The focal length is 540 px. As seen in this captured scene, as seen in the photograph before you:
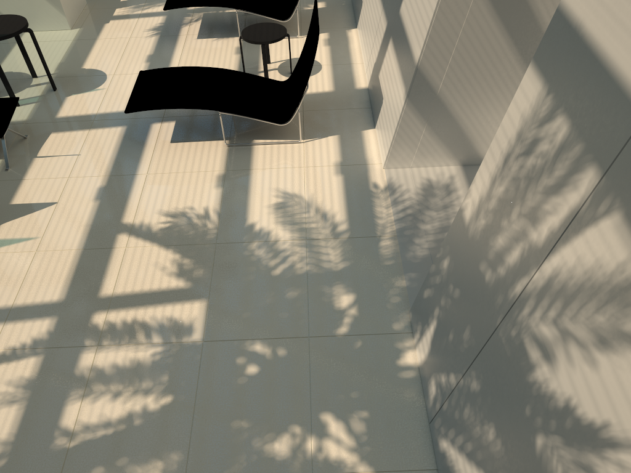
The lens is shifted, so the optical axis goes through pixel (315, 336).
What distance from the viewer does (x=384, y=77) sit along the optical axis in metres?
5.79

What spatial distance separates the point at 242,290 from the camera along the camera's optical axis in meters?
4.50

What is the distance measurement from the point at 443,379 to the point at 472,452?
0.62m

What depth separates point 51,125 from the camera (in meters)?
6.26

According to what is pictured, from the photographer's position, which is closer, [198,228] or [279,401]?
[279,401]

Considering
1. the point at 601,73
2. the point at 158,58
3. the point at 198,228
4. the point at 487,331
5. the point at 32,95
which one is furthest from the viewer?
the point at 158,58

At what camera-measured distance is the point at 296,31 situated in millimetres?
7691

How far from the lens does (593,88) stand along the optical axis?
224cm

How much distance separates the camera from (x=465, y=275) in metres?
3.30

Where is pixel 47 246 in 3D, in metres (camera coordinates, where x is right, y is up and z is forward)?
(-2.46, 0.82, 4.93)

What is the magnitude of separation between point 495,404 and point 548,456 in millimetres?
511

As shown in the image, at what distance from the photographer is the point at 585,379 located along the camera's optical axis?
6.96 feet

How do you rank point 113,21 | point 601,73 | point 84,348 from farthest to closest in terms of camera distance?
point 113,21 > point 84,348 > point 601,73

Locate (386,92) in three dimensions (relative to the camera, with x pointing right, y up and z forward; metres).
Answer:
(0.75, 2.57, 5.65)

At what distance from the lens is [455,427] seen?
324cm

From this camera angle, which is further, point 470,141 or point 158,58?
point 158,58

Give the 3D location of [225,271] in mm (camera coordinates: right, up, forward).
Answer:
(-776, 564, 4648)

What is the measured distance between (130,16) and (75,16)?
2.66 ft

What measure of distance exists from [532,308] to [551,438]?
616mm

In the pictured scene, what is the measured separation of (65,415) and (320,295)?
2.12 metres

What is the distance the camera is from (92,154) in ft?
19.2

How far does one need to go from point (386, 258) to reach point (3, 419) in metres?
3.21

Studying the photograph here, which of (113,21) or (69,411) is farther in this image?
(113,21)
